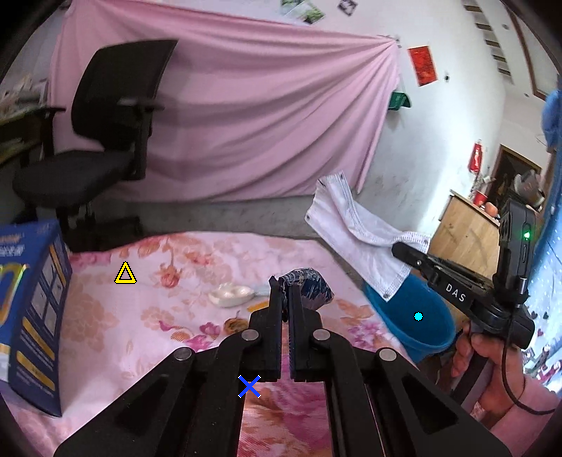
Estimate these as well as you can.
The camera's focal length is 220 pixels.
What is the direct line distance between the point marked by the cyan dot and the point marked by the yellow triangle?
0.643 m
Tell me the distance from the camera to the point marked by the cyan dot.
0.471 m
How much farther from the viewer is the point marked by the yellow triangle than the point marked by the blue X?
0.070 m
